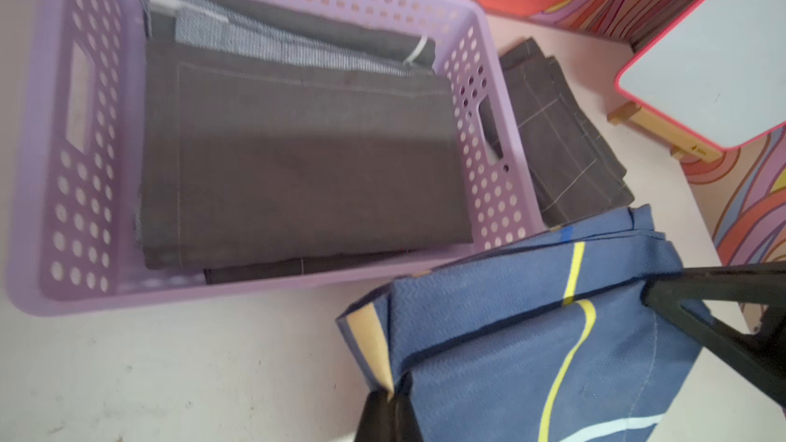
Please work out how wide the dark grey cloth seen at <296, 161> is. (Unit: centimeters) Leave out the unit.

15.9

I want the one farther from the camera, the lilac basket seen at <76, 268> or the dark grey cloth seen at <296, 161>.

dark grey cloth

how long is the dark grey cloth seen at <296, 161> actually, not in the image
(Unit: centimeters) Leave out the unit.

26.6

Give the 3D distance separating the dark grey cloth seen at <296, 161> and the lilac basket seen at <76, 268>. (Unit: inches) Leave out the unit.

5.8

